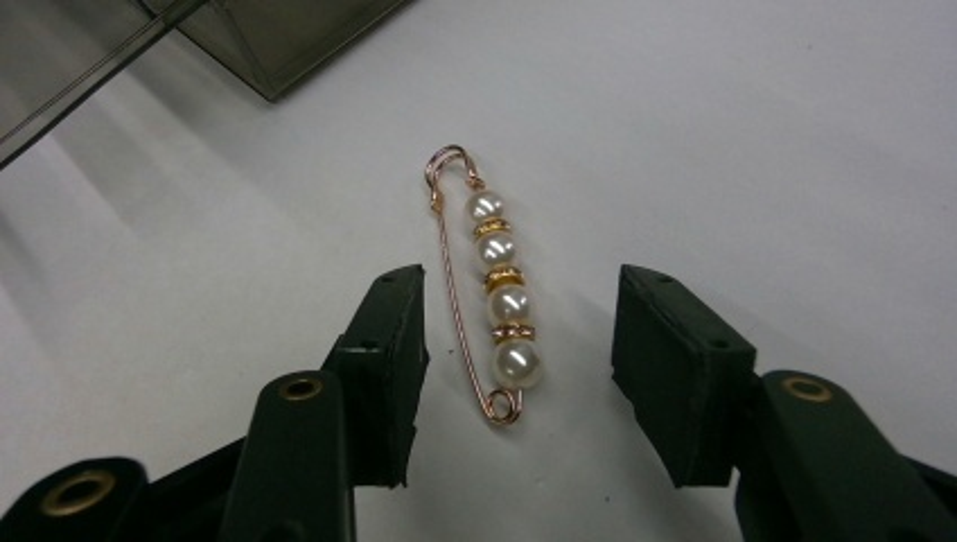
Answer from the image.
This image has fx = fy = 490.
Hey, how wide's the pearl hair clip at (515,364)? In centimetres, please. Something like 2.0 centimetres.
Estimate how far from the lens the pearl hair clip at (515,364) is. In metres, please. Its depth is about 0.108 metres.
